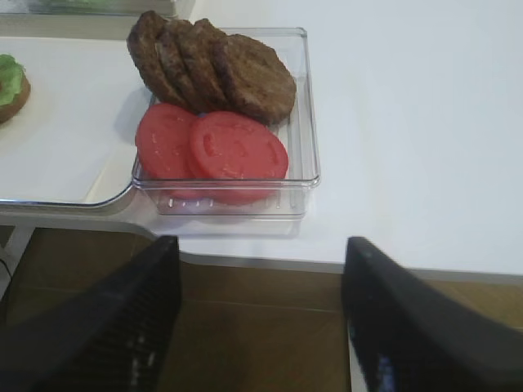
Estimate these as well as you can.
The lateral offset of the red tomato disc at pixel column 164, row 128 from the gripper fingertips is 0.075m to the left.
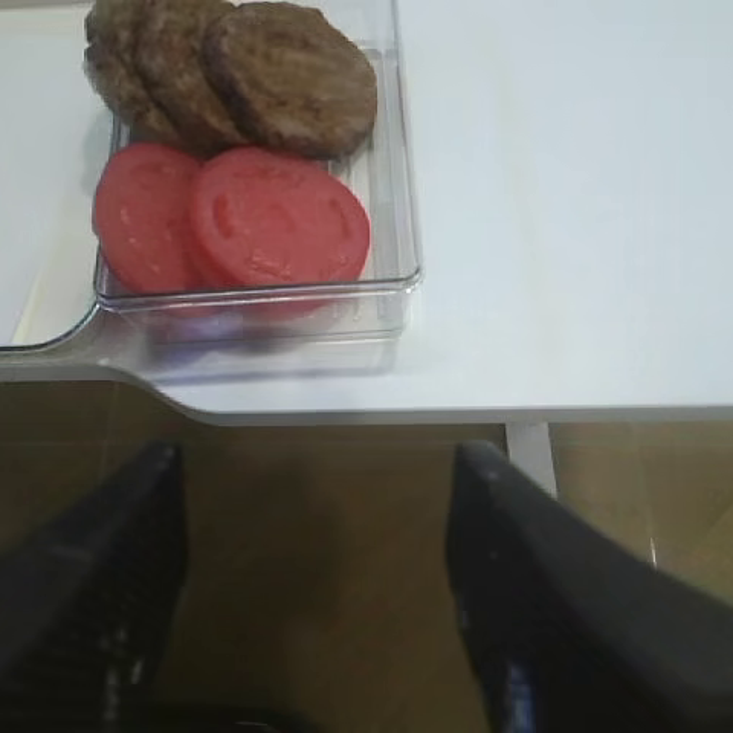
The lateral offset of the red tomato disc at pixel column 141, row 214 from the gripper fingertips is 0.074m to the left.
